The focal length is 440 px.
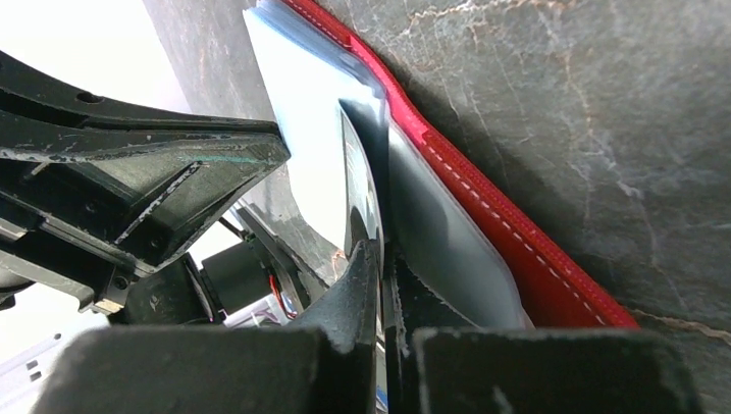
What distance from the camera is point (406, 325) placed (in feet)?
0.26

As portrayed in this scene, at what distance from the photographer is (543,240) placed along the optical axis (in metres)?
0.09

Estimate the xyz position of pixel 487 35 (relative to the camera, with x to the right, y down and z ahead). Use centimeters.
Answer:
(2.3, -3.2, 7.9)

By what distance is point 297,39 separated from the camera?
0.13 metres

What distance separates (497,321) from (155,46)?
666 millimetres

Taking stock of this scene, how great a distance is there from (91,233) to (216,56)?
165mm

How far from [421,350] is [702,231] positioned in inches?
2.01

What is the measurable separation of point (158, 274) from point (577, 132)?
0.41m

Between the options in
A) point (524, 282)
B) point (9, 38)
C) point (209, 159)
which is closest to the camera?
point (524, 282)

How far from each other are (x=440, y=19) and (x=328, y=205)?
0.10 m

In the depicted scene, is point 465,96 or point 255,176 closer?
point 465,96

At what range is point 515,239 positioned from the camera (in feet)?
0.29

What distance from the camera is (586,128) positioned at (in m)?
0.07

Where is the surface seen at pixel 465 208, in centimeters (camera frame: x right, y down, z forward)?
(2.3, 0.0, 9.9)

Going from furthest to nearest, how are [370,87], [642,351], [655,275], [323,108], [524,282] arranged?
[323,108], [370,87], [524,282], [655,275], [642,351]

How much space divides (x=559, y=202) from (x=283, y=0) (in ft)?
0.37

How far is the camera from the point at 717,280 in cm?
6.1

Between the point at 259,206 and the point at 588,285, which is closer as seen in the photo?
the point at 588,285

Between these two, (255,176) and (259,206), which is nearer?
(255,176)

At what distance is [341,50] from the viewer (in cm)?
12.6

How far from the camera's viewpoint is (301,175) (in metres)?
0.19

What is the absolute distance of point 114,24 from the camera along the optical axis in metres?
0.60

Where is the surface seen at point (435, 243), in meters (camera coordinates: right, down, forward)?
(0.018, 0.009, 0.113)
